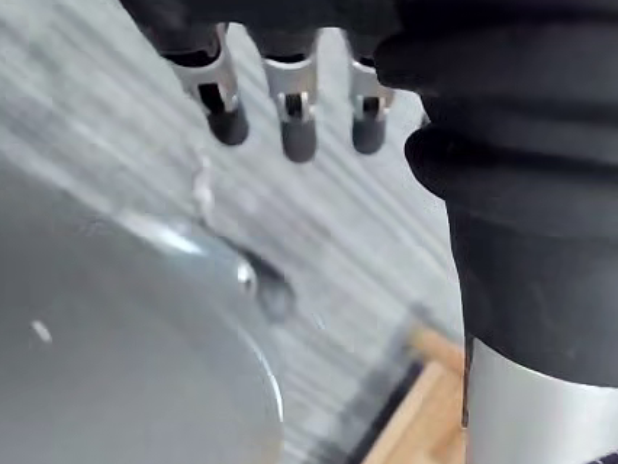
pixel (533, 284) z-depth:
6.4 cm
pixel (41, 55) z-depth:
51.8 cm
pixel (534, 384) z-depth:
7.1 cm
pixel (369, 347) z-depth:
73.9 cm
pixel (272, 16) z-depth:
9.6 cm
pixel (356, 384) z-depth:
74.2 cm
